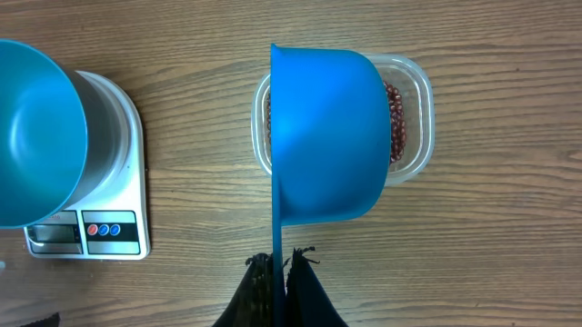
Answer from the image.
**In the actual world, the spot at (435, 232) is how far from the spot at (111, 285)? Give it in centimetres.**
Approximately 39.6 cm.

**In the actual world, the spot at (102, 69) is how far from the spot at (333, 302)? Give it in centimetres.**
Approximately 39.2 cm.

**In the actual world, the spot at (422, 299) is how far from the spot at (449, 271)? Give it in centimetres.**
Approximately 4.4 cm.

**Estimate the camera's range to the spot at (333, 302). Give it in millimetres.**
Approximately 343 mm.

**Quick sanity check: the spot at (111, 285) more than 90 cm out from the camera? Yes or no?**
No.

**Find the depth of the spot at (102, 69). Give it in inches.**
Approximately 14.0 in.

